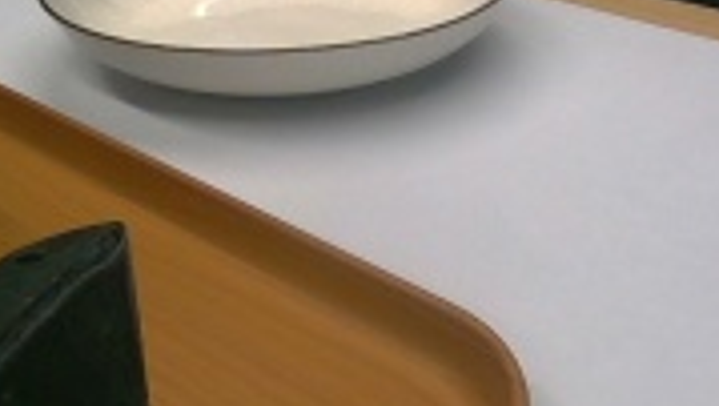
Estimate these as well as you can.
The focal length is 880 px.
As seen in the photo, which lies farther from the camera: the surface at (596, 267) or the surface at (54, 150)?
the surface at (54, 150)
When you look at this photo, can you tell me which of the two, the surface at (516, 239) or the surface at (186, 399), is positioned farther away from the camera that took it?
the surface at (516, 239)
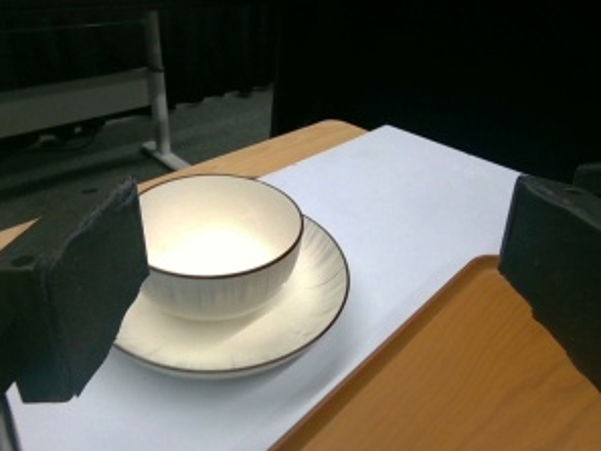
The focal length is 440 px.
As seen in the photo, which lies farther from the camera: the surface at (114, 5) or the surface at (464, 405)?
the surface at (114, 5)
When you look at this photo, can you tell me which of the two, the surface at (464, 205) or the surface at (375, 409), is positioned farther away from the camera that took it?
the surface at (464, 205)
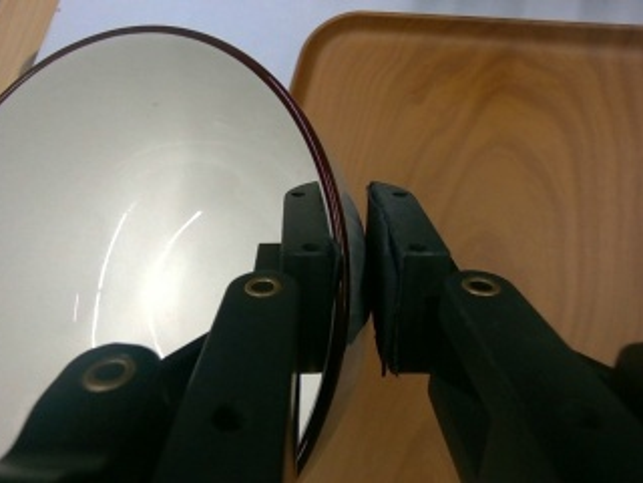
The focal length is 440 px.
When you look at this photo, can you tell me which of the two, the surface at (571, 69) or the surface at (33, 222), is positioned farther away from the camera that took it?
the surface at (571, 69)
